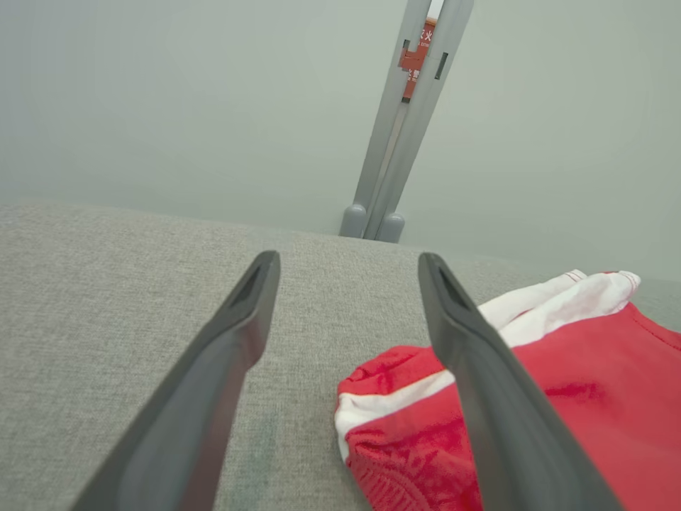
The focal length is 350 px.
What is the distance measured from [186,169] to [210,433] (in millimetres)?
541

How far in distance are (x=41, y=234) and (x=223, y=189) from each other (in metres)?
0.351

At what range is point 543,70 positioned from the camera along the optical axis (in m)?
0.477

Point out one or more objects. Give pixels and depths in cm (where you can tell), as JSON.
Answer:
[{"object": "pale wall", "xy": [97, 106], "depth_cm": 45.7}, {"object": "red garment", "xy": [628, 411]}, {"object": "grey upright post", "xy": [410, 123], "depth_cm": 51.7}]

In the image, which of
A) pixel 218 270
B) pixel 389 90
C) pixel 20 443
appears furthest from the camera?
pixel 389 90

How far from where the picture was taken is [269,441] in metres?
0.147

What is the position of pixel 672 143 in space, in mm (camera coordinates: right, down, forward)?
(570, -193, 569)

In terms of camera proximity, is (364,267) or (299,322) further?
(364,267)

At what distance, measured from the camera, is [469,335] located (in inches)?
3.12

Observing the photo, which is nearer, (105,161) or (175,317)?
(175,317)

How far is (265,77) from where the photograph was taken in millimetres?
461

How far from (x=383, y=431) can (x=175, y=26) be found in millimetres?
502

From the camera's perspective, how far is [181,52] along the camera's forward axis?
1.412 ft

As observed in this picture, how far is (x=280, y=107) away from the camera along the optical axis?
0.488 metres

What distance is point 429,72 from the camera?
0.471 metres

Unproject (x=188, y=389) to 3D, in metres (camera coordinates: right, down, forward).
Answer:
(-0.027, 0.024, 0.062)

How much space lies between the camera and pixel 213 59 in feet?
1.443

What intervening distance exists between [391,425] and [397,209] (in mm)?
507
